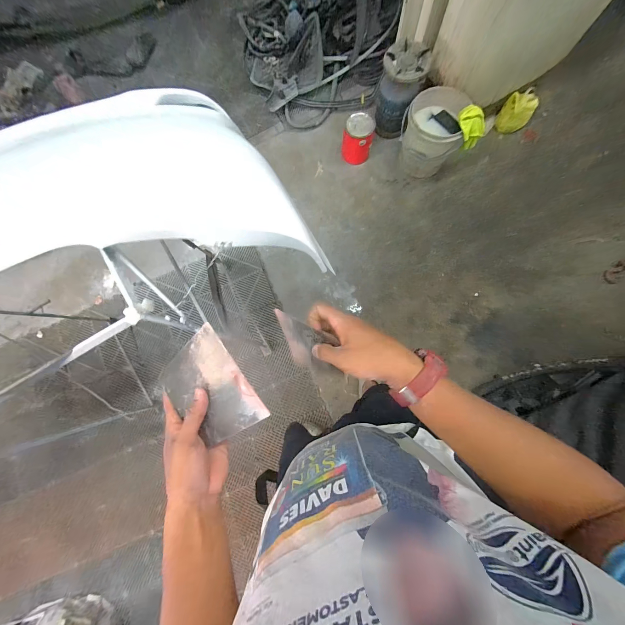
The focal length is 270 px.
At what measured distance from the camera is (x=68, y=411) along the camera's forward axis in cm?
139.0

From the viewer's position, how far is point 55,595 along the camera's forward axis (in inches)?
50.67

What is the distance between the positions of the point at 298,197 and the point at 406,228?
623 millimetres

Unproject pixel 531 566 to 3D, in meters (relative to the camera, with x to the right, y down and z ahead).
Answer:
(0.164, 0.191, 0.203)

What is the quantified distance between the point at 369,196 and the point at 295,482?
5.029 feet

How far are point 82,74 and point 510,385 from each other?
2898 millimetres

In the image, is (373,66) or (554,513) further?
(373,66)

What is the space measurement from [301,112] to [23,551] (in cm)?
264.9

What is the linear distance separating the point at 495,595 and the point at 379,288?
132.2 centimetres

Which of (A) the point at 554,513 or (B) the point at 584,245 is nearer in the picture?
(A) the point at 554,513

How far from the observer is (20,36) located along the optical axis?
1.521m

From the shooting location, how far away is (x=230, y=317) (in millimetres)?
1420

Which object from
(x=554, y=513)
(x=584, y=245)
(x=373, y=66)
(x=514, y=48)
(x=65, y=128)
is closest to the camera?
(x=554, y=513)

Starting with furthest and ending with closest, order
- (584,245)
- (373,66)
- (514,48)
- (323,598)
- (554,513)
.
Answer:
(373,66) > (584,245) > (514,48) > (554,513) > (323,598)

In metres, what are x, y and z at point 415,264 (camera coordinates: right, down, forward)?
(0.539, -0.253, 1.413)

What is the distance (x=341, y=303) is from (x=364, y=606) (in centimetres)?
126.2

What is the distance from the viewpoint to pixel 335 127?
1562 millimetres

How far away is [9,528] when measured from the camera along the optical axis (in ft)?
4.205

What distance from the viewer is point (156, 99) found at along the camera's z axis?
2.071ft

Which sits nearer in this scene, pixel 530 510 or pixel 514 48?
pixel 530 510

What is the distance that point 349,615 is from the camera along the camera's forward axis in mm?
196

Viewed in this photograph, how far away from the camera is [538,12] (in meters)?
0.972

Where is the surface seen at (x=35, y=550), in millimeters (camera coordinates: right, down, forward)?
(-1326, 1141, 1295)
